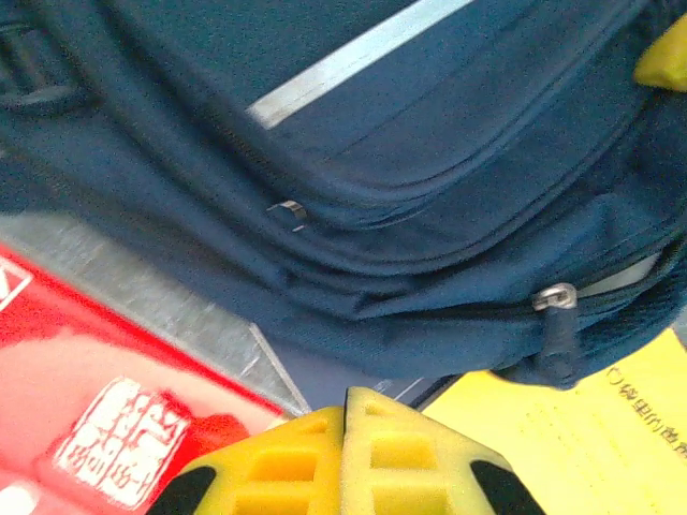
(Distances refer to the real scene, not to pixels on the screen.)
1. Distance from the spot at pixel column 17, row 341 to the spot at pixel column 291, row 92? Use a full sentence.
A straight line from the spot at pixel column 291, row 92 to the spot at pixel column 17, row 341 would be 13.8 cm long.
2. Between the spot at pixel column 629, row 42 and the spot at pixel column 291, row 92, what's closest to the camera? Use a full sentence.
In the comparison between the spot at pixel column 629, row 42 and the spot at pixel column 291, row 92, the closer to the camera is the spot at pixel column 291, row 92.
3. Need depth of the spot at pixel column 648, row 391 from the camera. Use a full sentence.
The distance between the lens and the spot at pixel column 648, row 391 is 21.6 cm.
4. How far is the spot at pixel column 17, row 341 from where the picture was taken? Use a full sentence.
As far as I can tell, the spot at pixel column 17, row 341 is 15.8 cm from the camera.
5. Hey, which is nearer the camera, the spot at pixel column 607, row 498 or the spot at pixel column 578, row 353? Use a full sentence.
Weighing the spot at pixel column 607, row 498 against the spot at pixel column 578, row 353 for camera distance, the nearer is the spot at pixel column 578, row 353.
6. Tell me the distance from the viewpoint to the spot at pixel column 685, row 223. Use a full sentence.
The spot at pixel column 685, row 223 is at a depth of 15.6 cm.
7. In three-dimensional space, how far apart are the spot at pixel column 685, row 223 and the spot at pixel column 607, row 498? Use a full sentence.
Measured point to point, the spot at pixel column 685, row 223 and the spot at pixel column 607, row 498 are 13.3 cm apart.
